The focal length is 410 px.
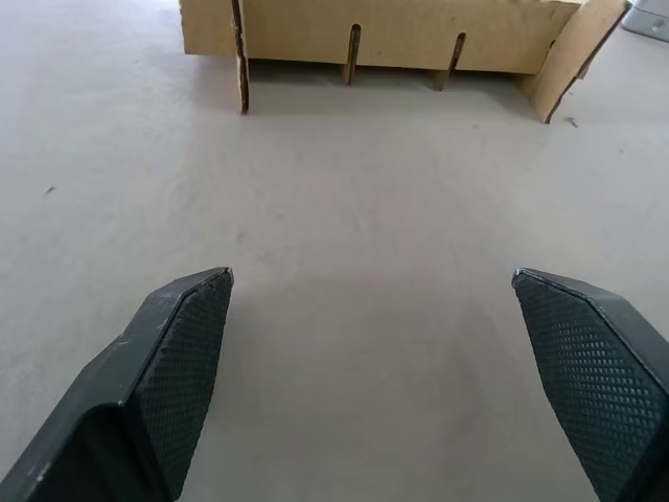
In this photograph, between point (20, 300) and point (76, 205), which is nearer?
point (20, 300)

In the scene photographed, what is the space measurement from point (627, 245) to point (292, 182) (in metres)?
0.107

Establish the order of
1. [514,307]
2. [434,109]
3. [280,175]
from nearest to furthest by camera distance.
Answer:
[514,307] → [280,175] → [434,109]

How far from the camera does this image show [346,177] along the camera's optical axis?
13.5 cm

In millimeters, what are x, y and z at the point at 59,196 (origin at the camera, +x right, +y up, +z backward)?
(-75, 16, -113)

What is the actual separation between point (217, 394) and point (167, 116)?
0.105m

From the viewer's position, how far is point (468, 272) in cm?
11.3

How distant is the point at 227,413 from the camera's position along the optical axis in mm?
80

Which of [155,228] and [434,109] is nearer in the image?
[155,228]

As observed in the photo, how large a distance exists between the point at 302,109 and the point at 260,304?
9.1 centimetres

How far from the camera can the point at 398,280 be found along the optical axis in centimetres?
10.9

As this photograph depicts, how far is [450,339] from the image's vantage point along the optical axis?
9.8 cm

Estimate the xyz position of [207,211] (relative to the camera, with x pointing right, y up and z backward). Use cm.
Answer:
(-3.6, 1.2, -11.7)

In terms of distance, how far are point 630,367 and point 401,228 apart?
0.070 metres

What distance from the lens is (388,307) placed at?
0.336ft

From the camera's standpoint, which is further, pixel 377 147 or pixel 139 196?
pixel 377 147

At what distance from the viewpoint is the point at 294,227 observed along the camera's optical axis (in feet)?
0.384

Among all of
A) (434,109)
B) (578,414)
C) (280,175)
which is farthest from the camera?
(434,109)

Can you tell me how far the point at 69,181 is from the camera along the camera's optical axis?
0.383ft

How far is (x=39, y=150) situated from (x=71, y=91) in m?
0.036

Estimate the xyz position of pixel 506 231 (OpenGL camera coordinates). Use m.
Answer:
(0.053, 0.007, -0.126)

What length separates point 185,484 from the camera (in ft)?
0.230
